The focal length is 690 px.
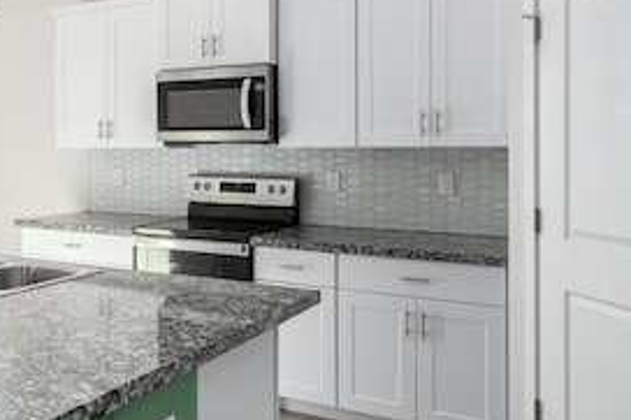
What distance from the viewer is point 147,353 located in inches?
57.3

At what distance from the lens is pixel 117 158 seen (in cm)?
454

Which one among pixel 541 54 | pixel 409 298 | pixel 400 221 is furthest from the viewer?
pixel 400 221

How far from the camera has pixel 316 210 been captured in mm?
3947

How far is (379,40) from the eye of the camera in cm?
340

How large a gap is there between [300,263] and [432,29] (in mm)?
1267

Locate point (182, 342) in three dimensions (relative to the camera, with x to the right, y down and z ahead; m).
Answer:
(-0.31, 0.29, 1.55)

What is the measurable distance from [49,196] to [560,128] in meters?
3.58

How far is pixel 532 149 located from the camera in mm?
2728

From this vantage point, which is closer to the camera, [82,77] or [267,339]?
[267,339]

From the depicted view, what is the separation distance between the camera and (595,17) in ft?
7.97

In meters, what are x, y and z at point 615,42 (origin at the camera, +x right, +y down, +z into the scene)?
(0.95, -0.55, 2.36)

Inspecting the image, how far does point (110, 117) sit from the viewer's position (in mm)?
4134

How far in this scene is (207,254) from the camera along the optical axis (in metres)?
3.53

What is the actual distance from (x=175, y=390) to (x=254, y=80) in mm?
2216

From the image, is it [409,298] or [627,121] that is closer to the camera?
[627,121]

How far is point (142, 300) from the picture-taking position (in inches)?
76.4

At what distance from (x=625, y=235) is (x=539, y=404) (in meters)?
0.79

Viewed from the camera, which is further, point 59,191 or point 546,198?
point 59,191

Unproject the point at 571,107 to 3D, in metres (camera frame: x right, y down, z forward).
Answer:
(0.87, -0.37, 2.55)

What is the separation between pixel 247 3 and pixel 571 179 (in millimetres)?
1871

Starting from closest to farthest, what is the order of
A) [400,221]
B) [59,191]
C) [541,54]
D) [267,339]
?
1. [267,339]
2. [541,54]
3. [400,221]
4. [59,191]

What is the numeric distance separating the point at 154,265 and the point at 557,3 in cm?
230
